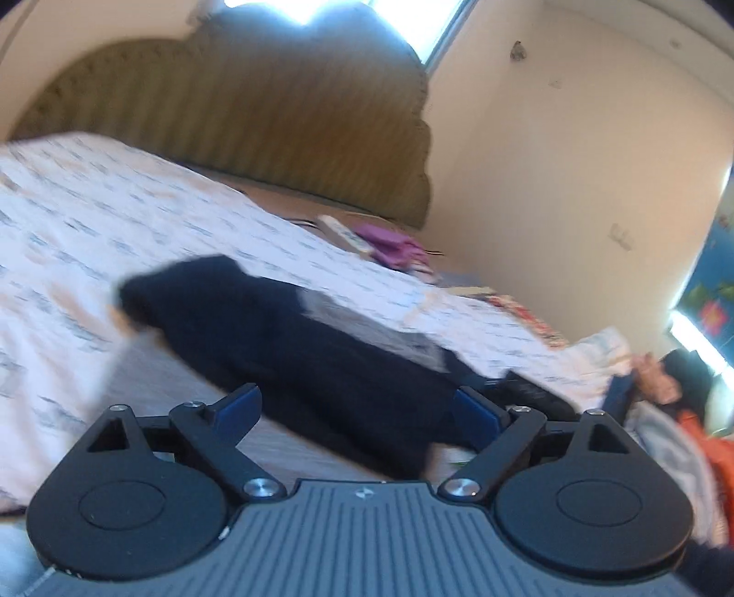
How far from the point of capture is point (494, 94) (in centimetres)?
186.3

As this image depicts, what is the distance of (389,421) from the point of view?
0.267 m

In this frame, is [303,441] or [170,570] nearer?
[170,570]

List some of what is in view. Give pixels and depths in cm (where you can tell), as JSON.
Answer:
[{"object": "orange sleeve", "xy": [706, 445]}, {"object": "quilt", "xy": [137, 220], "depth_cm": 34.2}]

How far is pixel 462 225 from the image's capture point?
208.7 centimetres

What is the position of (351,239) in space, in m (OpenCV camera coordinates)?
(-0.027, -0.183, 0.883)

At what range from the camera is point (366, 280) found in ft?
1.857

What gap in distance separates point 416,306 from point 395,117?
113.5cm

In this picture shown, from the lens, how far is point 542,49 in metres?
1.643

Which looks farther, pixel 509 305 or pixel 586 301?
pixel 586 301

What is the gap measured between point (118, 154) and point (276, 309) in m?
0.498

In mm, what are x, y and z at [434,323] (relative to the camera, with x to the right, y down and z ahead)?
(118, 23, 550)

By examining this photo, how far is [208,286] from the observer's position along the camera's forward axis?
0.290 m

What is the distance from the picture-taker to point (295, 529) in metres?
0.049

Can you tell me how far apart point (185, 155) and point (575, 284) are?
198.5 centimetres

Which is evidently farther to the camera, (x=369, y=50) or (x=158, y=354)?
(x=369, y=50)

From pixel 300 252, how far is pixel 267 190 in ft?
2.073

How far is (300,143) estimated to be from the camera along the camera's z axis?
3.534 feet
